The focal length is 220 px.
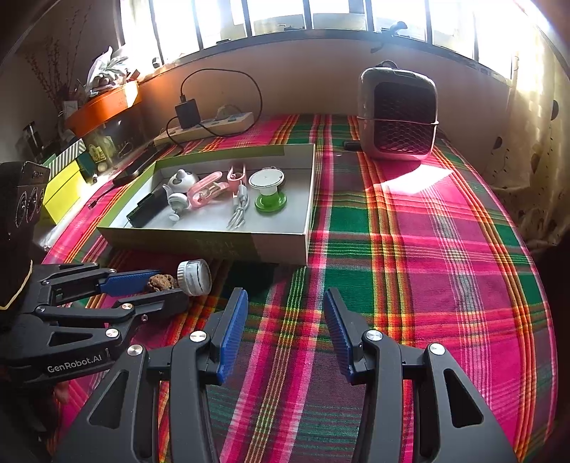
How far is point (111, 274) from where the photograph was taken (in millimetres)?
131

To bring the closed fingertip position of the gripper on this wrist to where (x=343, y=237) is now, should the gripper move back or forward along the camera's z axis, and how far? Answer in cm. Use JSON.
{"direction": "forward", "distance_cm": 5.5}

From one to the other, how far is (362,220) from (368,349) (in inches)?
5.71

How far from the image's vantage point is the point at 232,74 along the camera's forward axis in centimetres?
42.1

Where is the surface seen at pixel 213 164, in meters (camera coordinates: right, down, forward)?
(-0.095, -0.102, 0.276)

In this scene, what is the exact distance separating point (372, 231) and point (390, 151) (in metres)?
0.145

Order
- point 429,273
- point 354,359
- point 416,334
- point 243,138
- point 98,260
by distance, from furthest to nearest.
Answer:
point 243,138 > point 98,260 > point 429,273 > point 416,334 > point 354,359

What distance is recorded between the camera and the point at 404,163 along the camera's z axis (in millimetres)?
268

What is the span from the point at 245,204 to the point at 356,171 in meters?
0.144

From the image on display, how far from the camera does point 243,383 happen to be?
11.3 centimetres

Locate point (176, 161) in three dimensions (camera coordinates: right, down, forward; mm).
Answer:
(-156, -113, 279)

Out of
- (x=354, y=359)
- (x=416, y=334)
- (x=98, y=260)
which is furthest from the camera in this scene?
(x=98, y=260)

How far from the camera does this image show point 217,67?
408 mm

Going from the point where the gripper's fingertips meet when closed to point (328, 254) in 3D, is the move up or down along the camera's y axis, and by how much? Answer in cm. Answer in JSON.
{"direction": "up", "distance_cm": 2.4}

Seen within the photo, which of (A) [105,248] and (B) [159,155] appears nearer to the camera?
(A) [105,248]

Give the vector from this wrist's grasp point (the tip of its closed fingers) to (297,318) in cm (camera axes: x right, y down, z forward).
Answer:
(0.8, 1.7, 1.1)

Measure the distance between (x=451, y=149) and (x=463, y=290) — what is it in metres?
0.341

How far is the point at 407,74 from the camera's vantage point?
0.184 meters

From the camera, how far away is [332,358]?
0.118 meters

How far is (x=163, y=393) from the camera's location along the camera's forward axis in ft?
0.348

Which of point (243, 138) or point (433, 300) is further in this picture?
point (243, 138)

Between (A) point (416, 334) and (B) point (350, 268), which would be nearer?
(A) point (416, 334)

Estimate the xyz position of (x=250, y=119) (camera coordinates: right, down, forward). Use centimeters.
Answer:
(-7.3, -26.5, 43.0)

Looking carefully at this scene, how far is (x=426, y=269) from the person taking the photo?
0.150m

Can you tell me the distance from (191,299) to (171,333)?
32 mm

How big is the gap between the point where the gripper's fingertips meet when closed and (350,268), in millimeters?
62

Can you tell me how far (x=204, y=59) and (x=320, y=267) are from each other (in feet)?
1.897
